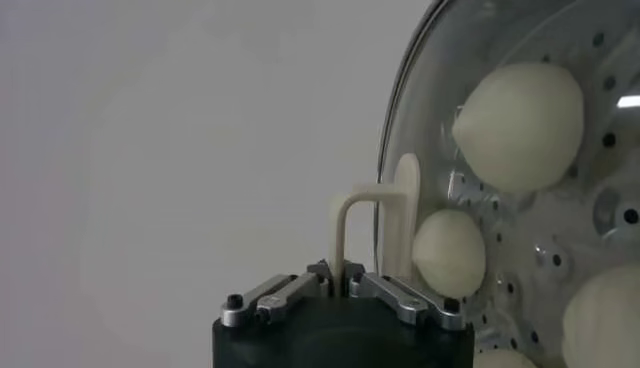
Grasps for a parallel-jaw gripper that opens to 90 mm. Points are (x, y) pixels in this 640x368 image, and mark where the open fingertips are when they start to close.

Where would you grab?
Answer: [[489, 190], [546, 58]]

